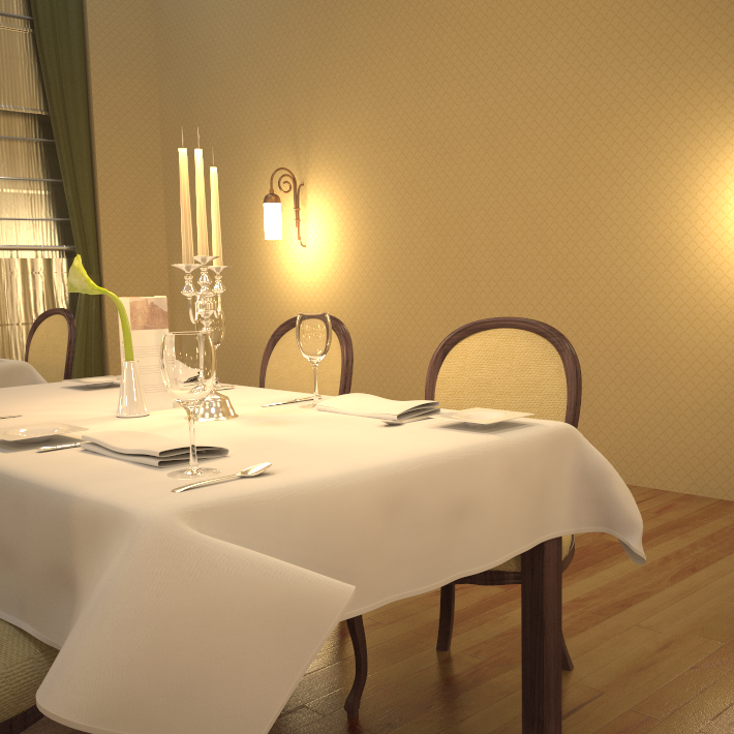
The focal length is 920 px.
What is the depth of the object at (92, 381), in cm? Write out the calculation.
Opposite edges: (62, 384), (120, 381)
Real size ≈ 17.5 cm
Size in the image = √((120 - 62)² + (384 - 381)²) = 58 px
Distance = focal length · real size / size in the image = 920 · 17.5 / 58 = 277.6 cm
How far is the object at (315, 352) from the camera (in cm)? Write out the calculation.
Opposite edges: (315, 314), (315, 407)
Real size ≈ 22.6 cm
Size in the image = 407 - 314 = 93 px
Distance = focal length · real size / size in the image = 920 · 22.6 / 93 = 223.6 cm
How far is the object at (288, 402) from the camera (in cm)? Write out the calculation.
Opposite edges: (263, 407), (314, 397)
Real size ≈ 13.3 cm
Size in the image = √((314 - 263)² + (407 - 397)²) = 52 px
Distance = focal length · real size / size in the image = 920 · 13.3 / 52 = 235.3 cm
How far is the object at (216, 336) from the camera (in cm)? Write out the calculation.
Opposite edges: (209, 309), (225, 389)
Real size ≈ 23.8 cm
Size in the image = √((225 - 209)² + (389 - 309)²) = 82 px
Distance = focal length · real size / size in the image = 920 · 23.8 / 82 = 267.0 cm
